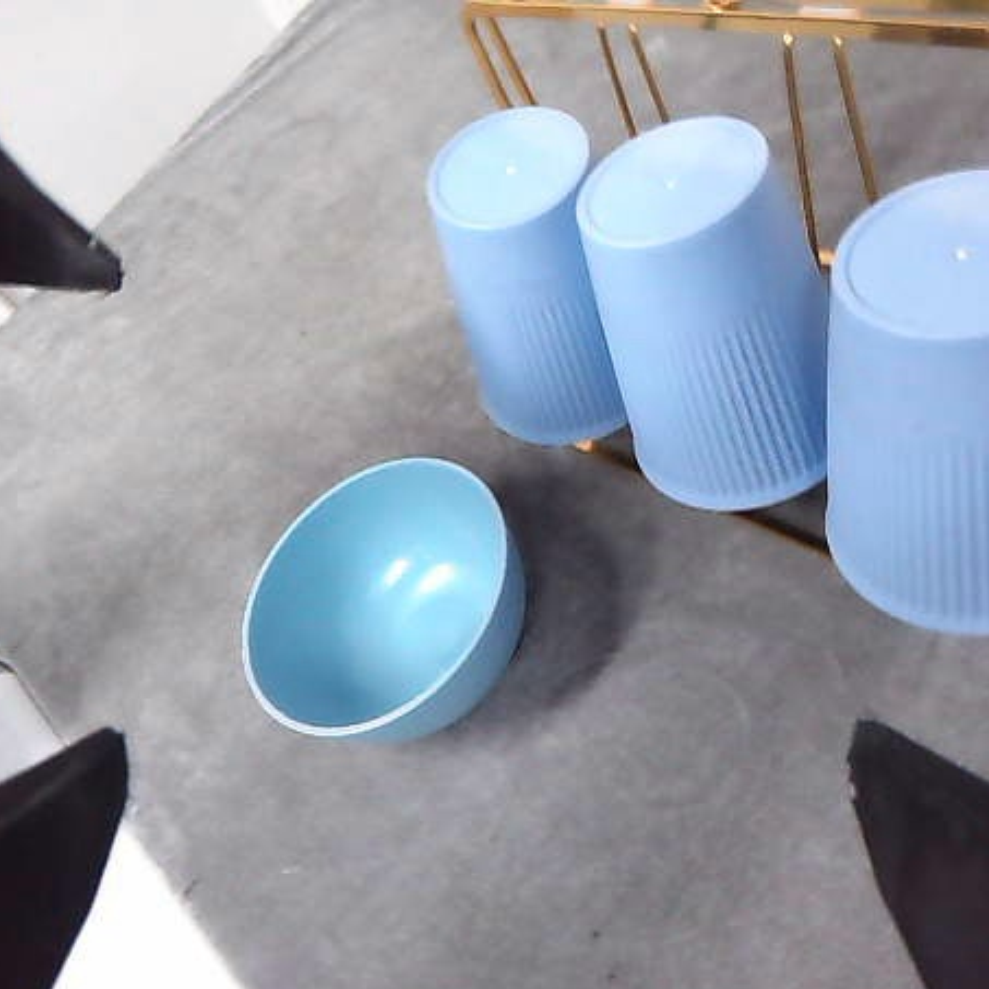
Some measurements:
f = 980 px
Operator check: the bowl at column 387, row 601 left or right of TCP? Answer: Left
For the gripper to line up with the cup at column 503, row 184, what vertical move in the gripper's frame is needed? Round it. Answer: Up 6cm
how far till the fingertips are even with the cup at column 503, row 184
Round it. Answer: About 24cm
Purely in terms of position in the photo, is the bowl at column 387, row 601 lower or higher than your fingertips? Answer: Higher
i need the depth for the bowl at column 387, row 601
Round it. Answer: About 43cm
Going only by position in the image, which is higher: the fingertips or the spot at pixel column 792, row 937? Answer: The fingertips
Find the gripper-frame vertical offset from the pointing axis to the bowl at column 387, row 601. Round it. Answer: Down 12cm
